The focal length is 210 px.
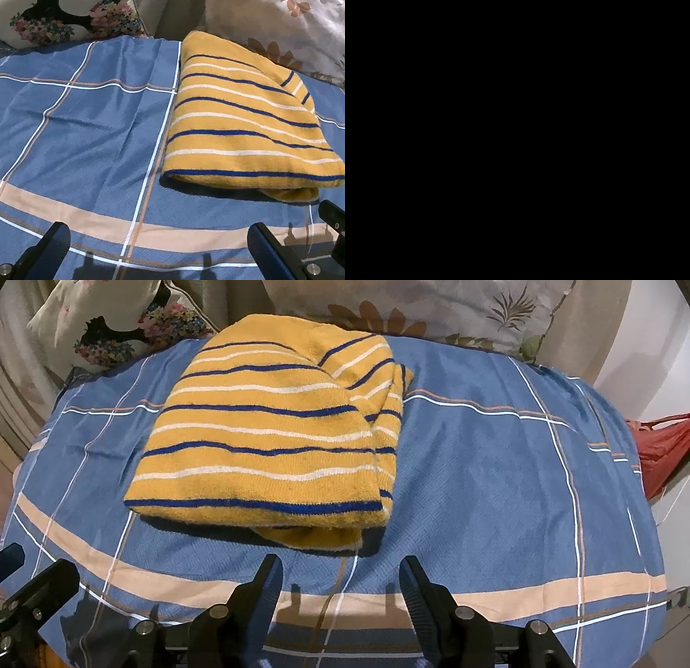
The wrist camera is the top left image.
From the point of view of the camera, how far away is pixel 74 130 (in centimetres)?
24.9

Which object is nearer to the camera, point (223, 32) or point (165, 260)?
point (165, 260)

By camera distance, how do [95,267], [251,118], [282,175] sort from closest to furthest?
[95,267]
[282,175]
[251,118]

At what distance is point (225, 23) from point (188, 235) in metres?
0.391

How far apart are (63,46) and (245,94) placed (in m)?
0.375

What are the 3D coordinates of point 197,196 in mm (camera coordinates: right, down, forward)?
(26, 58, 210)

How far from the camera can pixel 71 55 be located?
0.354m

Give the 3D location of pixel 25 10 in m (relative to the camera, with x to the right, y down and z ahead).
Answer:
(-0.275, -0.263, 0.273)

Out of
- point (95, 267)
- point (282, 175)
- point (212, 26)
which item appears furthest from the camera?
point (212, 26)

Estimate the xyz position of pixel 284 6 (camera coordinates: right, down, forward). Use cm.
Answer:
(20.7, -25.1, 28.9)

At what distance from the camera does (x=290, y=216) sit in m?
0.207

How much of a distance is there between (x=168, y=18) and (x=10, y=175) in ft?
1.415

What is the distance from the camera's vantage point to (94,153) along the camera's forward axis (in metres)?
0.231

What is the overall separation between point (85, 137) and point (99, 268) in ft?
0.508

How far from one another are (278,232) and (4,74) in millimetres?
534

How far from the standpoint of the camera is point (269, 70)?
0.291 metres

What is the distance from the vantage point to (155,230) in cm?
18.6

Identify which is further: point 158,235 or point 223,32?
point 223,32

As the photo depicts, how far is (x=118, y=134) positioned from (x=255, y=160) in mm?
159

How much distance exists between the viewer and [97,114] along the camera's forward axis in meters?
0.266

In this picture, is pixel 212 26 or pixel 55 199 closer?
pixel 55 199

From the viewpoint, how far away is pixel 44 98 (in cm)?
28.2

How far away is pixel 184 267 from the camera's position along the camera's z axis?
0.167 metres
